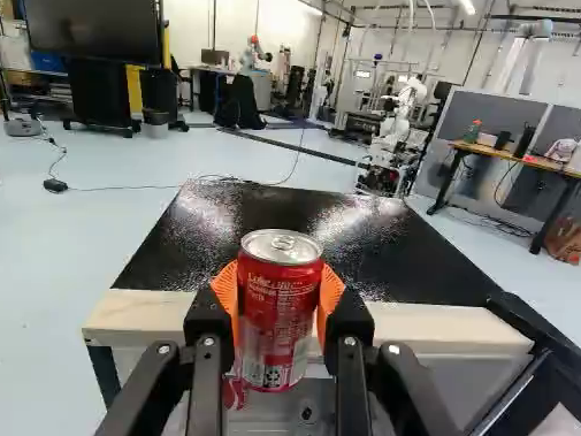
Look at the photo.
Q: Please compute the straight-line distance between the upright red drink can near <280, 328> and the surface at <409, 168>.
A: I'd say 3.09 meters.
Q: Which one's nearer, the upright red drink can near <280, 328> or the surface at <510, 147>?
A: The upright red drink can near <280, 328>.
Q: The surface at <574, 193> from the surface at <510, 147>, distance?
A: About 0.70 meters.
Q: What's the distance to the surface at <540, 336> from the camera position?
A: It's about 0.28 meters away.
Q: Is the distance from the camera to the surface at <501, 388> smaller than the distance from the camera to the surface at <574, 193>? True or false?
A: true
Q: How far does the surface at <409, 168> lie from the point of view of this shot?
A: It's roughly 2.94 meters from the lens.
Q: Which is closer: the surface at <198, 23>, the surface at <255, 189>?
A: The surface at <255, 189> is closest.
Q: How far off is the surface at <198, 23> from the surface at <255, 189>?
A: Somewhere around 7.21 meters.
